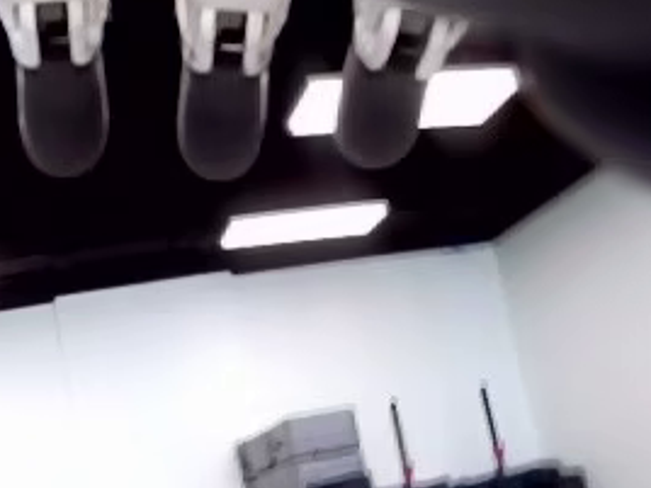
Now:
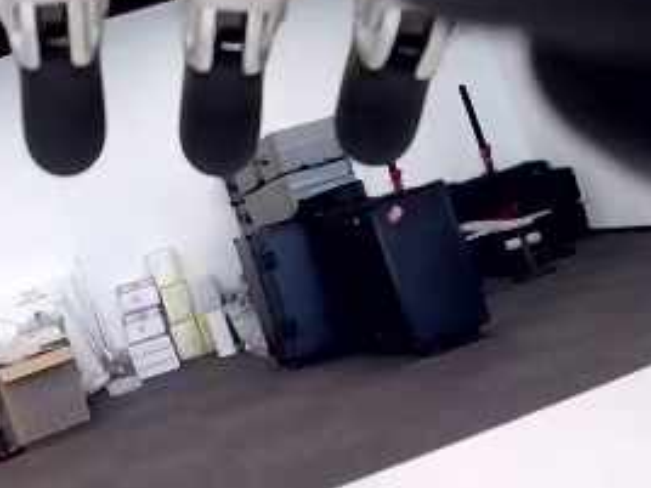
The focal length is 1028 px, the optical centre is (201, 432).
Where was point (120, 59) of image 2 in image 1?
[151, 320]
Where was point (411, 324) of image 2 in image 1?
out of view
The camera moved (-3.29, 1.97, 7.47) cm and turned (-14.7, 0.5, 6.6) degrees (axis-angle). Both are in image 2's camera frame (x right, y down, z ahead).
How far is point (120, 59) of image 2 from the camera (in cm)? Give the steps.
Same point in image 1: (151, 320)
Lens distortion: too large to triangulate
Depth by eye ≈ 502.1 cm
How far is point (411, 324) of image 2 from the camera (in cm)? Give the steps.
Same point in image 1: out of view, so can't triangulate
Depth by eye ≈ 390.4 cm
